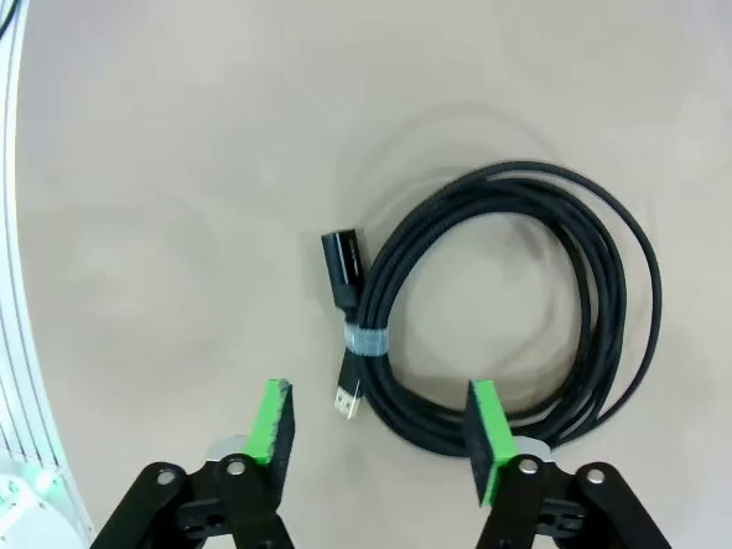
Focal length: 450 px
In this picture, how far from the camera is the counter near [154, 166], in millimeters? approximately 184 mm
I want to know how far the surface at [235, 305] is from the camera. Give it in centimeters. approximately 19.9 cm
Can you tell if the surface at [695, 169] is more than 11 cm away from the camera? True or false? true
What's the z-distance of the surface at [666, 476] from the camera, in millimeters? approximately 221 mm
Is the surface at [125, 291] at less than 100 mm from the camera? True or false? false
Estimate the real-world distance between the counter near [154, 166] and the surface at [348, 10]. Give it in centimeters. approximately 11.0 cm
